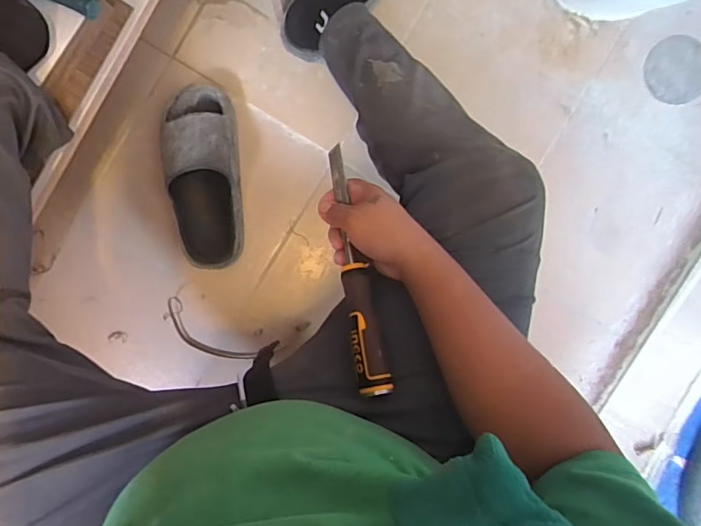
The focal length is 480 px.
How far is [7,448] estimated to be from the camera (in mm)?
428

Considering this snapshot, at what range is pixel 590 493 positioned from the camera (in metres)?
0.327

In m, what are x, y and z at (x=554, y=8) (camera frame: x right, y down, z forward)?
(0.336, -0.419, 0.788)

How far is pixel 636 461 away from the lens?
79.4 cm

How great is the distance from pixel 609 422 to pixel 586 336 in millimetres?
145

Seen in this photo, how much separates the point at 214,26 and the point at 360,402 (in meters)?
0.637

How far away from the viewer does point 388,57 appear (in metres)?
0.625

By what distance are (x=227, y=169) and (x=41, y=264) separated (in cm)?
35.0

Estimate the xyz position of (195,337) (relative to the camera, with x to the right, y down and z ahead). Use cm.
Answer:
(-25.7, 12.4, 79.3)

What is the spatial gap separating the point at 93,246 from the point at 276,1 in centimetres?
48.0

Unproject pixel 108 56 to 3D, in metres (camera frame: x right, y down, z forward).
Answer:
(-0.314, -0.267, 0.623)

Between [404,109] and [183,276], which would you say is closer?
[404,109]

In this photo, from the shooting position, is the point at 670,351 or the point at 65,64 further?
the point at 670,351

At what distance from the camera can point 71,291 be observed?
2.582 feet

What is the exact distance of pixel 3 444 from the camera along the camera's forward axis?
42.9 cm

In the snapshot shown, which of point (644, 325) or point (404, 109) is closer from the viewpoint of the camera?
point (404, 109)

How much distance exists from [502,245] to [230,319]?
1.620 ft

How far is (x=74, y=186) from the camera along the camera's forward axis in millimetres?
779

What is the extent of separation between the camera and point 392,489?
0.294 meters

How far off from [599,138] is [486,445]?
28.02 inches

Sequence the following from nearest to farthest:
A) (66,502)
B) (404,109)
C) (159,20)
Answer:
(66,502) < (404,109) < (159,20)

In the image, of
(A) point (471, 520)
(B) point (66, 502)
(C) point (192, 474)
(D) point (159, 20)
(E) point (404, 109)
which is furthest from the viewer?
(D) point (159, 20)

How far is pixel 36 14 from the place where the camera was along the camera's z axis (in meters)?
0.560
